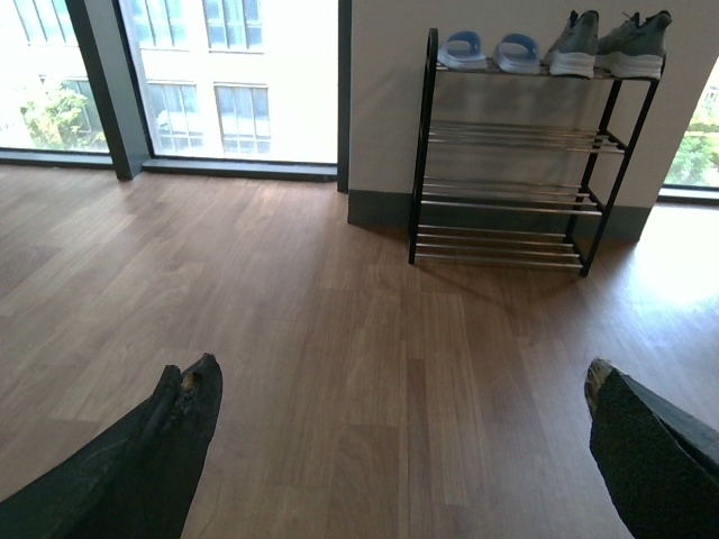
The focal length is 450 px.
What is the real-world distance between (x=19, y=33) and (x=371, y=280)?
158.0 centimetres

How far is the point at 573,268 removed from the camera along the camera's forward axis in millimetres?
1121

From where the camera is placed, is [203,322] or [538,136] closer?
[203,322]

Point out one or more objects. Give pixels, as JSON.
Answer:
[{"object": "rack", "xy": [511, 168]}]

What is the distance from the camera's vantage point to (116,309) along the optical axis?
0.968m

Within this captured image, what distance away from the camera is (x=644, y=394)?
0.084 meters

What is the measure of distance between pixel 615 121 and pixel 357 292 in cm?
79.3

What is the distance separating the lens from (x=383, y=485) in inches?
24.99

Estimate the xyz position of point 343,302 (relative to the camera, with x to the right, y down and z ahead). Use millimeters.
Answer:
(-34, 60, 995)

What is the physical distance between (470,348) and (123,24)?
1.550 meters

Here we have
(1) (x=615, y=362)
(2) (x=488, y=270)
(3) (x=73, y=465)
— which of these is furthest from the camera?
(2) (x=488, y=270)

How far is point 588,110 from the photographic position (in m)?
1.143

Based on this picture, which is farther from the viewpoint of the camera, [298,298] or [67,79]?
[67,79]

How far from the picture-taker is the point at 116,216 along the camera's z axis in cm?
135.1

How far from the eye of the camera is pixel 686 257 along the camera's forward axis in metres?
1.167

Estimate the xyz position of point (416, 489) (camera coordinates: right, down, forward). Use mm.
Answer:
(82, 304, 633)

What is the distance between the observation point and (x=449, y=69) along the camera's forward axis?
0.984 metres

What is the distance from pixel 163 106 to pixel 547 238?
141.9cm
